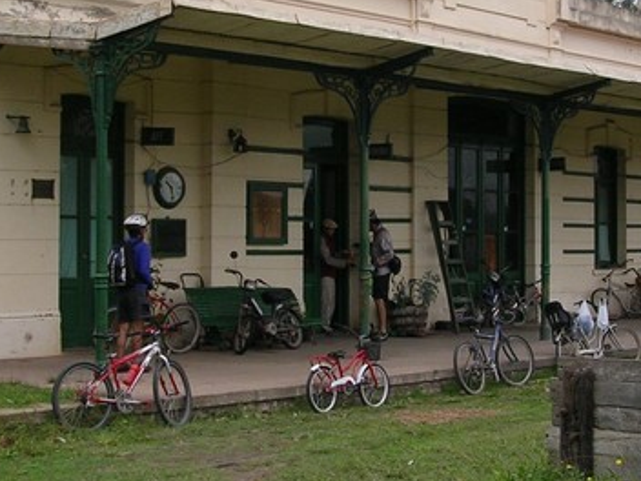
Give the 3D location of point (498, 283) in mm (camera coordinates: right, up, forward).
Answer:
(2652, -637, 19315)

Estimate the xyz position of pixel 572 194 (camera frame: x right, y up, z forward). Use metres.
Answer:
(4.18, 0.77, 21.32)

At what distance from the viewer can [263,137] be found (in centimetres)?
1642

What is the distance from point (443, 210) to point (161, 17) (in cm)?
852

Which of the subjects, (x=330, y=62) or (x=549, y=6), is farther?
(x=549, y=6)

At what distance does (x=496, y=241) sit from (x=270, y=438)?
10.7 meters

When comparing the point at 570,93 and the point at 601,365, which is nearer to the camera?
the point at 601,365

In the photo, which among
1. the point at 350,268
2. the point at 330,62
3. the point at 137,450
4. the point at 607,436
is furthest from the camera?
the point at 350,268

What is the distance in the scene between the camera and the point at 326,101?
56.2 ft

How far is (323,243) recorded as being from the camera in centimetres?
1731

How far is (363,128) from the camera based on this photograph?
48.0 ft

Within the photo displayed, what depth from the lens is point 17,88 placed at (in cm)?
1366

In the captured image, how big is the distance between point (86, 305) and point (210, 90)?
304 centimetres

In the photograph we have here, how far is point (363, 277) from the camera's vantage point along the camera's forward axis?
1485 centimetres

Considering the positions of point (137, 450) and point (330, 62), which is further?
point (330, 62)

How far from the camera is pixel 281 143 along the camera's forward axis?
16667 millimetres

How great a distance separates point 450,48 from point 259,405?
187 inches

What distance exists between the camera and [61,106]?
14.2 metres

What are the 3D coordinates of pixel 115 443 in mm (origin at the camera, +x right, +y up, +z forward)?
(-1518, -1503, 9734)

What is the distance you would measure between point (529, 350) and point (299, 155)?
469 cm

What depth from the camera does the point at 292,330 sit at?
1568 cm

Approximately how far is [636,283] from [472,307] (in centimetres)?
468

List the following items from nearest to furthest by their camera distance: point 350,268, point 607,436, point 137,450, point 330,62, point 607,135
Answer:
1. point 607,436
2. point 137,450
3. point 330,62
4. point 350,268
5. point 607,135
